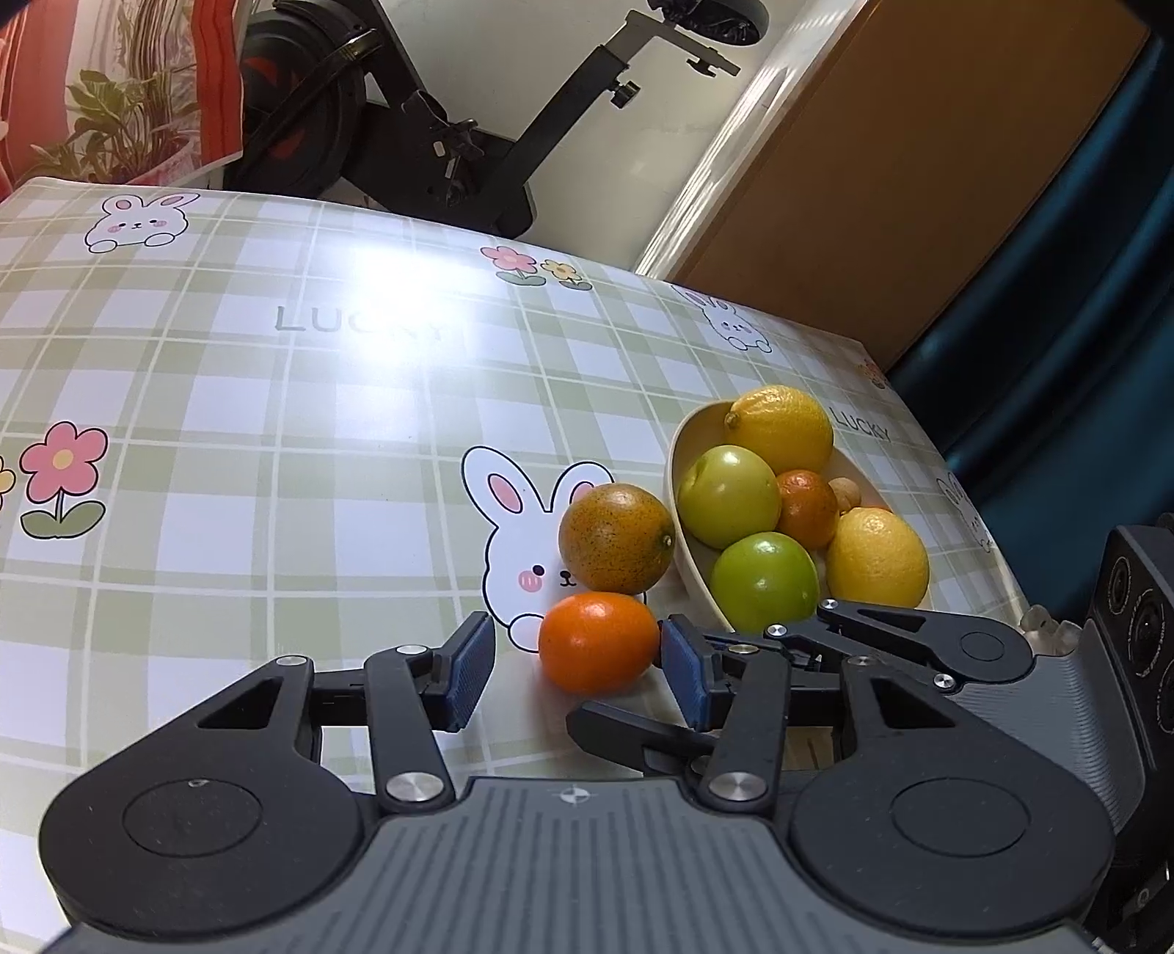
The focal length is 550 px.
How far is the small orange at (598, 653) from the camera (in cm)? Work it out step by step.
Real span ≈ 3.0 cm
Edge pixels: (598, 592), (598, 694)
Apparent span = 694 - 592 = 102 px
Depth = focal length * real span / apparent span = 550 * 3.0 / 102 = 16.2 cm
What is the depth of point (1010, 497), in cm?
48.5
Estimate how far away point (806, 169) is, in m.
0.49
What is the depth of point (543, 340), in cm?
29.9
